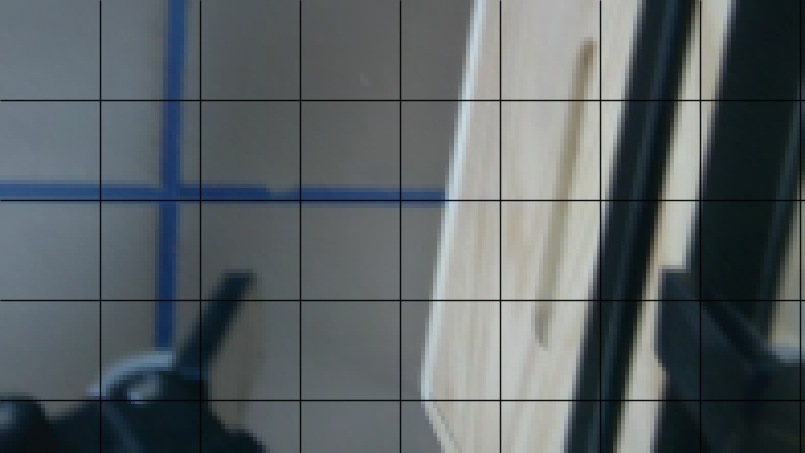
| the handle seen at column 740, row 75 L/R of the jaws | Right |
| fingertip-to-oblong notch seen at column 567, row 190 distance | 111mm |
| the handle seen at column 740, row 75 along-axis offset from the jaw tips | 7mm |
